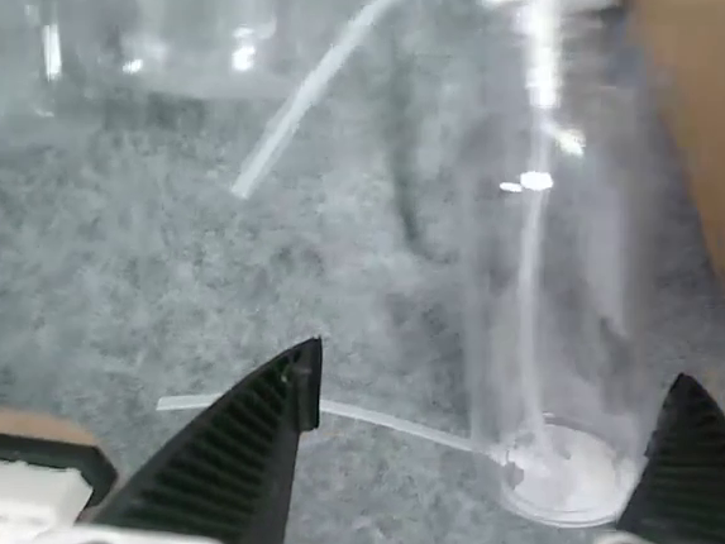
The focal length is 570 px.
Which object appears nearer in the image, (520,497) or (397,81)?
(397,81)

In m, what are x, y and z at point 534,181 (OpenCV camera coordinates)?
(0.043, -0.023, 0.142)

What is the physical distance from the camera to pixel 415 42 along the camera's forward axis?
0.128 meters

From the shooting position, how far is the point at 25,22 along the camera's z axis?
0.126 metres

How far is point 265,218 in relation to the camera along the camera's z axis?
0.146m

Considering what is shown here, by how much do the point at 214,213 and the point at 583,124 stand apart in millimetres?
94

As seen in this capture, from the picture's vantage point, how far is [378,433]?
17.5 cm

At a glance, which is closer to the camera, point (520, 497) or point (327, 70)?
point (327, 70)

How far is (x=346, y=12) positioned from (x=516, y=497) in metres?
0.152

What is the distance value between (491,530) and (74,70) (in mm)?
182

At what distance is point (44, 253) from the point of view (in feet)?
0.501

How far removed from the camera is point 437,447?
0.176 m

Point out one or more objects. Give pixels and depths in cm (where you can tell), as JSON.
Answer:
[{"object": "loose tube", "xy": [399, 424], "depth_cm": 17.3}, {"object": "box", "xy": [714, 129]}, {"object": "capped bottle", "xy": [538, 256], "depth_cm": 15.0}]

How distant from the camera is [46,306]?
16.0cm

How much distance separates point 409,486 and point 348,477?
20mm

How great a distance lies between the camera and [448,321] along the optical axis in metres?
0.158

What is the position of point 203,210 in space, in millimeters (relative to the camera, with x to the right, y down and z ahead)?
(-40, -15, 145)
